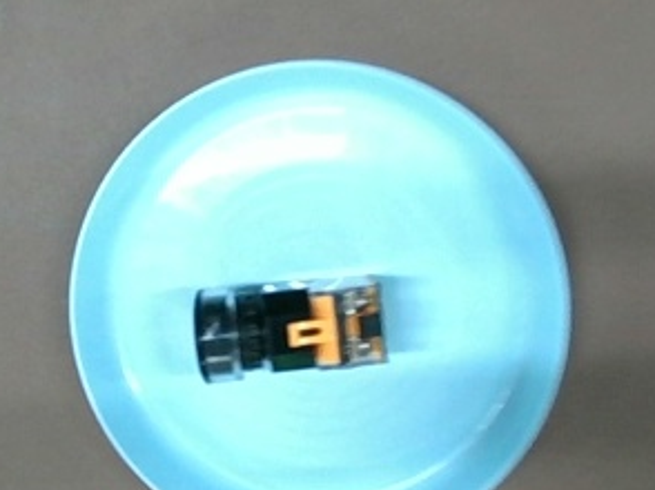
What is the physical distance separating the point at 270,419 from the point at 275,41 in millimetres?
147

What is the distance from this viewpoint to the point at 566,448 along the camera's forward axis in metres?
0.33

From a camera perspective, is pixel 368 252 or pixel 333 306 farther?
pixel 368 252

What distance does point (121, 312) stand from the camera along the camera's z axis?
1.109 ft

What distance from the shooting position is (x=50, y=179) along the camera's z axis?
345 millimetres

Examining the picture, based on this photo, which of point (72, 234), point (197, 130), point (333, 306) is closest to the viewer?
point (333, 306)

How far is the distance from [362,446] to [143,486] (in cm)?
9.2

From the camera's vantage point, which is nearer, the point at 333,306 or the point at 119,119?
the point at 333,306

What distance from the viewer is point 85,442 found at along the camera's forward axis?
35.4cm

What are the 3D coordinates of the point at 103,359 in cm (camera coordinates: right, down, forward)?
(-8.7, 4.5, 33.7)

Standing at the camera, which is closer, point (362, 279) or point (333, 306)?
point (333, 306)

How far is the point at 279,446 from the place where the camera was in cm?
34.0

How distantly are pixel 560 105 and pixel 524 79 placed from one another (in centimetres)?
1.7

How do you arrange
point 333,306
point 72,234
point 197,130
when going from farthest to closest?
point 72,234
point 197,130
point 333,306

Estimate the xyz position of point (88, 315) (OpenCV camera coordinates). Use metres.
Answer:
(-0.092, 0.027, 0.333)

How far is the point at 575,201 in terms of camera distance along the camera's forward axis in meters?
0.32

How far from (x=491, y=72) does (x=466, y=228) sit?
5.9 cm

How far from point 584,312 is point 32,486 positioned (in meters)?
0.23

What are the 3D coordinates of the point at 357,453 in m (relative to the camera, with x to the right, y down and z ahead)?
(0.012, 0.082, 0.338)

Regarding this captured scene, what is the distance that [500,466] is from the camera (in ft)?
1.05

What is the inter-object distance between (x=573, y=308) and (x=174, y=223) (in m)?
0.16

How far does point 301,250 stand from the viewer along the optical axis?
33.1 centimetres

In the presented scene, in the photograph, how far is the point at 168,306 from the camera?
337mm
